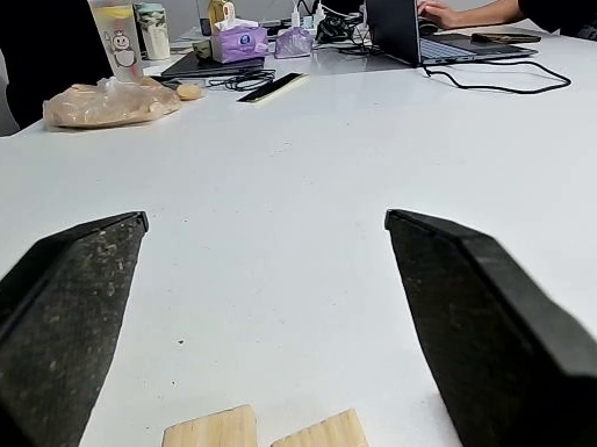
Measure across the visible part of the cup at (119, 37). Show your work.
Actual size ~ 6.8 cm
Edges: (101, 41), (137, 34)
Apparent size = sqrt((137 - 101)**2 + (41 - 34)**2) = 37 px
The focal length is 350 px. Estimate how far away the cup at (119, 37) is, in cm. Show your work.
Depth = focal length * actual size / apparent size = 350 * 6.8 / 37 = 64.3 cm
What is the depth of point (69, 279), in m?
0.065
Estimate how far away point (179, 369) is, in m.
0.183
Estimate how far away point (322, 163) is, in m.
0.381
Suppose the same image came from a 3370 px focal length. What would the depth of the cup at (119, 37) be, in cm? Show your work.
Depth = focal length * actual size / apparent size = 3370 * 6.8 / 37 = 619.4 cm
